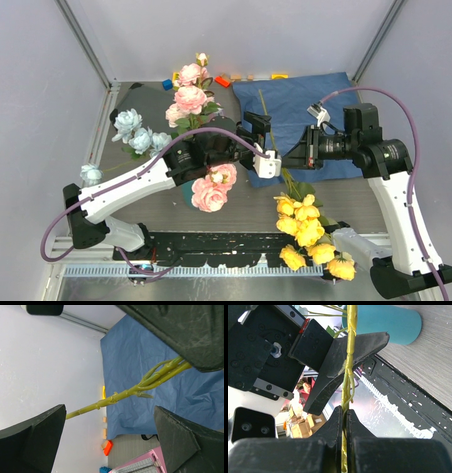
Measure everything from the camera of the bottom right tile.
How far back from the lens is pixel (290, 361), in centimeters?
17.6 centimeters
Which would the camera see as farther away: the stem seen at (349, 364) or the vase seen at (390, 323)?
the vase
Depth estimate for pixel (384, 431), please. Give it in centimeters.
57.3 centimeters
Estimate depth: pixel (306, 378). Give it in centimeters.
112.6 centimeters
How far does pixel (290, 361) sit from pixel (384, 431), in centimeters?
49.9 centimeters
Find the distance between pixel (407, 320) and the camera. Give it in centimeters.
38.0 centimeters
